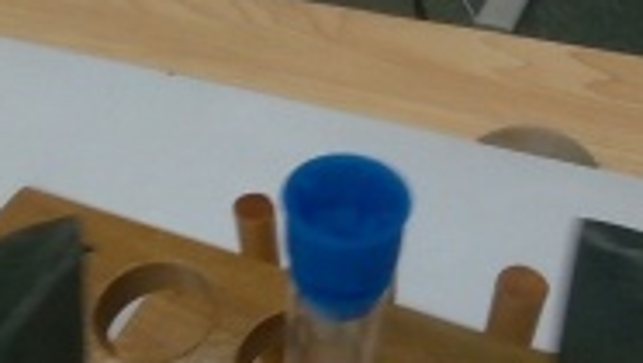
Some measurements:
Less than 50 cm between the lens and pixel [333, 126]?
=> Yes
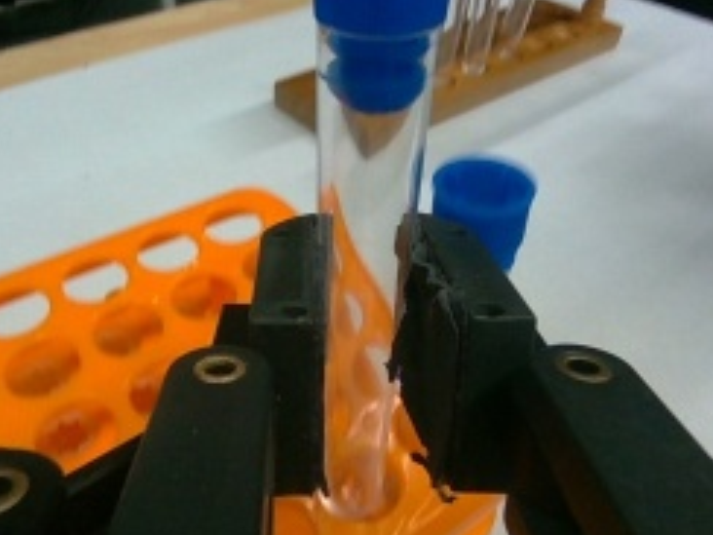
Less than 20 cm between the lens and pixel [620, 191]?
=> No
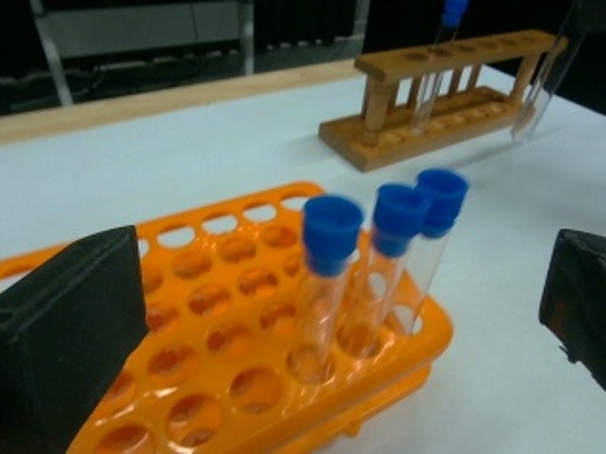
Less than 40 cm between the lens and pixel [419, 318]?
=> Yes
